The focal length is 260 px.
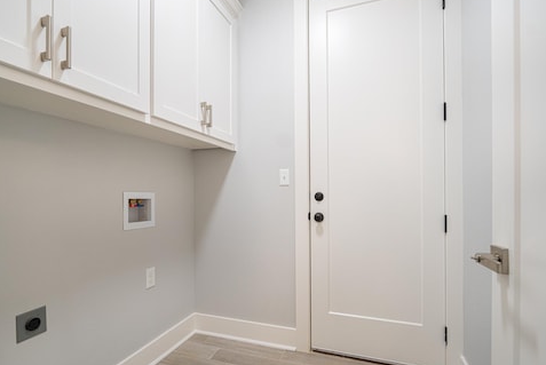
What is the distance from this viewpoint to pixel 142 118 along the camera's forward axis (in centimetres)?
117

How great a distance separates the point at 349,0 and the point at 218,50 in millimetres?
888

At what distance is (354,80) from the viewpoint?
5.52 feet

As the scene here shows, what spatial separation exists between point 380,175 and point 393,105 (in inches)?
16.6

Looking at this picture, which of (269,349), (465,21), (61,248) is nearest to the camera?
(61,248)

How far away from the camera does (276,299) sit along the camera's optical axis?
70.5 inches

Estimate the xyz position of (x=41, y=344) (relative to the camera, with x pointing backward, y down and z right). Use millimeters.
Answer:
(-1047, 667, -948)

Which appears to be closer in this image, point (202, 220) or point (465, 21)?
point (465, 21)

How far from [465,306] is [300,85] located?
1.60 meters

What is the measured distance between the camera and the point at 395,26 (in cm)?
161

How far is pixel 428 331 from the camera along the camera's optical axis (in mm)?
1498

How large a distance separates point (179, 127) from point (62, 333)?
3.52 feet

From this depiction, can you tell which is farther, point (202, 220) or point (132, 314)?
point (202, 220)

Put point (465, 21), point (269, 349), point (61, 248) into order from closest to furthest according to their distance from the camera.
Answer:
point (61, 248)
point (465, 21)
point (269, 349)

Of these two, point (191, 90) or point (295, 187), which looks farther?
point (295, 187)

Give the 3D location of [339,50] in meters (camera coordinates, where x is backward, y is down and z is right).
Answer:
(-1.72, -0.84, 0.42)

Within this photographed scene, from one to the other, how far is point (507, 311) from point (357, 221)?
102 centimetres

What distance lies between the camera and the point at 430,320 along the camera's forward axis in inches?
59.0

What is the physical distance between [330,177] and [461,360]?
1.22 metres

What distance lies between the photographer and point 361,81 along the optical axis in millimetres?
1668

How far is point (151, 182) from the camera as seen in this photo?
1630 millimetres

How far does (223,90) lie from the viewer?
1.77 m

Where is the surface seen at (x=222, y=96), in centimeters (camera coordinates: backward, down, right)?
(-176, -56, -34)
